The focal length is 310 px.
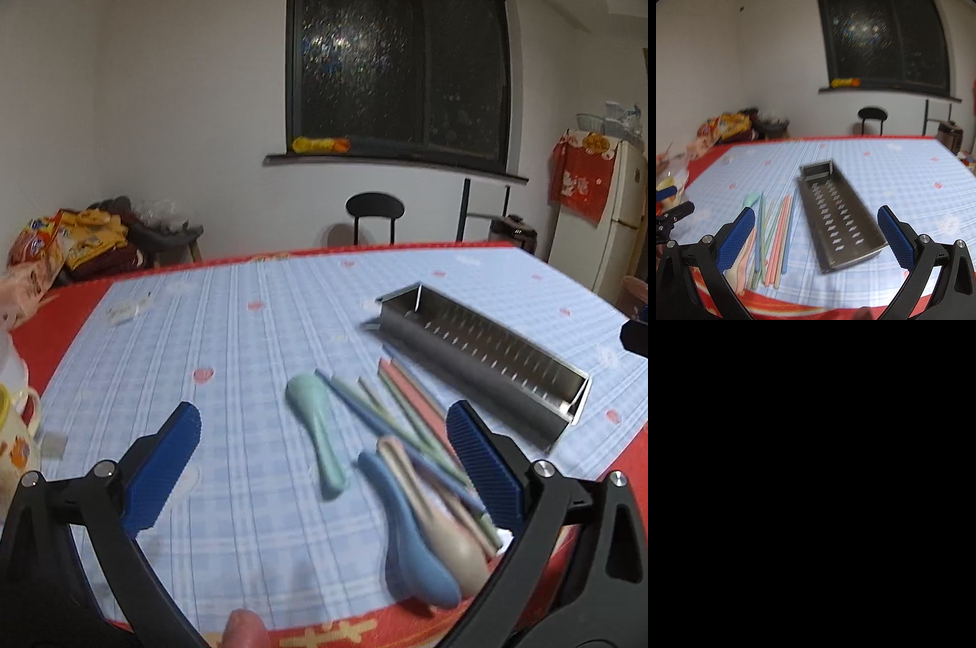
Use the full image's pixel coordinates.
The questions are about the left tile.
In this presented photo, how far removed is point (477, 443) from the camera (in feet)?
0.268

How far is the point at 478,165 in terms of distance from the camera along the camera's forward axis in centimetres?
148.3

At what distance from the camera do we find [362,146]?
1327 millimetres

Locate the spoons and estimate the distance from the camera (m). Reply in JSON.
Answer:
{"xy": [411, 530], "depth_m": 0.175}

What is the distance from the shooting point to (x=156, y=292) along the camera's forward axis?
0.503m

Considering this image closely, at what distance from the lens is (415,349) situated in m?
0.370

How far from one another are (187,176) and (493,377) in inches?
51.28

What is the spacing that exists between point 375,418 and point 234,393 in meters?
0.145

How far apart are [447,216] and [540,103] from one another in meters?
1.137

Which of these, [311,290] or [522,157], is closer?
[311,290]

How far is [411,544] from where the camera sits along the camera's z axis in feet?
0.534

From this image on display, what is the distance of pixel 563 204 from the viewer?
4.707 ft

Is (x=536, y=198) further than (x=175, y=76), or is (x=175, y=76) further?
(x=536, y=198)

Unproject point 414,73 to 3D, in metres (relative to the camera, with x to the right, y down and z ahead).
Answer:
(0.475, -1.311, 1.157)

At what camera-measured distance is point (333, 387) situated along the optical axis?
315mm

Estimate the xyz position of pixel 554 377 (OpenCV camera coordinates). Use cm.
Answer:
(27.4, 6.5, 28.5)

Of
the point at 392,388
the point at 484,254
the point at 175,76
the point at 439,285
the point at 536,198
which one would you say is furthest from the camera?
the point at 536,198

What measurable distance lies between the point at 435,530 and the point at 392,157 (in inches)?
57.96
